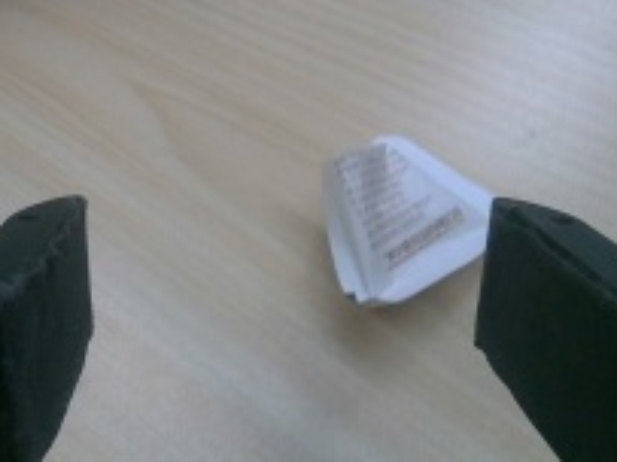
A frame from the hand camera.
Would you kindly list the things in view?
A small white labelled item, a tabletop and two dark gripper fingers.
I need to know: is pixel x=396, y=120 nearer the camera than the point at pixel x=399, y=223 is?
No
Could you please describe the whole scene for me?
A small white item with a printed label lies on a pale wooden surface, close to the right-hand gripper finger. Two dark gripper fingers reach in from the left and right edges, and the image is somewhat blurry.
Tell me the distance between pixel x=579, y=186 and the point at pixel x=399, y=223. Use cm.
6.7 centimetres or so.
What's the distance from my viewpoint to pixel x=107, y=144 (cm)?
About 19.6 centimetres.
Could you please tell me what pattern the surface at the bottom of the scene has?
Light wood grain.
